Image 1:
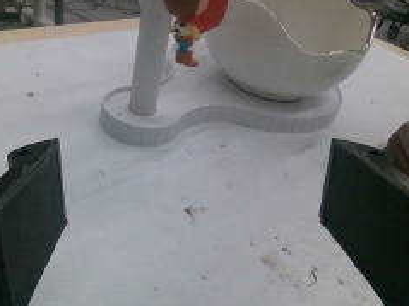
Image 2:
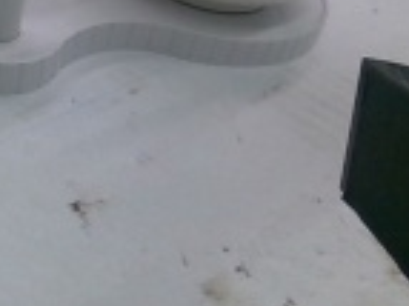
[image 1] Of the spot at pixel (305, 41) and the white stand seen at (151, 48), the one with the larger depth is the spot at pixel (305, 41).
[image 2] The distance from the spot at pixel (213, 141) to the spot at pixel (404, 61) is 6 inches.
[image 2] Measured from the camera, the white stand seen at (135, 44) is 12 inches away.
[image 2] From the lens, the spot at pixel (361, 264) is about 9 inches away.
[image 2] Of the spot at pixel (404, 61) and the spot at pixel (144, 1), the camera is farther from the spot at pixel (404, 61).
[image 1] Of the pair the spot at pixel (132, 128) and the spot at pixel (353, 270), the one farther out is the spot at pixel (132, 128).
